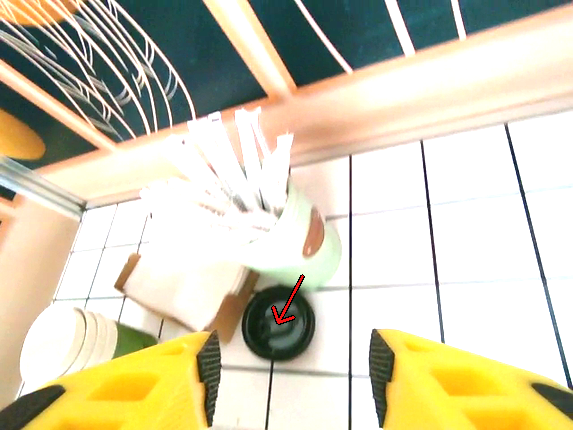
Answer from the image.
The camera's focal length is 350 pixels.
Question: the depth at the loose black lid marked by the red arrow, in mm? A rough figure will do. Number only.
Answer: 440

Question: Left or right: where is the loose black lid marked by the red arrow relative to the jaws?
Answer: left

